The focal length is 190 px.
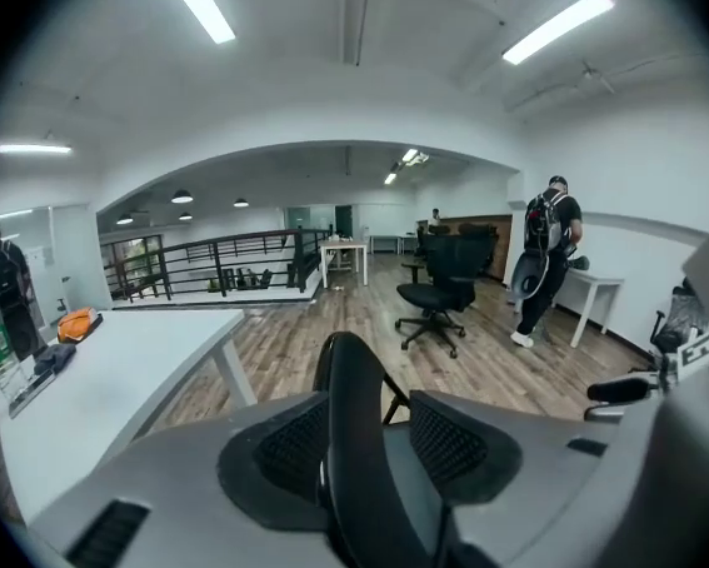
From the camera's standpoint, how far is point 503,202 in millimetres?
2926

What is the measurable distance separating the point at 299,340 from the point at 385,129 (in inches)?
109.59

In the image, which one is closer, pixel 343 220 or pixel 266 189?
pixel 266 189

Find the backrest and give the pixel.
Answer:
(355, 426)

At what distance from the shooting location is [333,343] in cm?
29.1

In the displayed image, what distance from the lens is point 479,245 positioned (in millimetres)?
1393

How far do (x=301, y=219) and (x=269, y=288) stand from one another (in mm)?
2568

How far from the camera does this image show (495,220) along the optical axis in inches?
125.38

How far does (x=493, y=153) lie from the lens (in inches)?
85.27

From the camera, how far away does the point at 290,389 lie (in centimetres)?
110.6

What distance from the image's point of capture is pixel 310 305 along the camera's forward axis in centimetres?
249.9

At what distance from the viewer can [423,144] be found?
218.7 cm

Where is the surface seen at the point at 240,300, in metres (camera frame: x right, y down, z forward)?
(-1.717, 0.234, 2.641)

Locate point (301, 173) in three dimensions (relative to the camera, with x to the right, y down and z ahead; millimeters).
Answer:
(-1401, -2909, 4579)

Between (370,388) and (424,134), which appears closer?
(370,388)

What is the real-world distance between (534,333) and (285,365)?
95.66 inches

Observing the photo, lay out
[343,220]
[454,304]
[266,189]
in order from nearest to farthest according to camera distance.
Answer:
[454,304] → [266,189] → [343,220]

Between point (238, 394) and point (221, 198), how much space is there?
5.71 metres
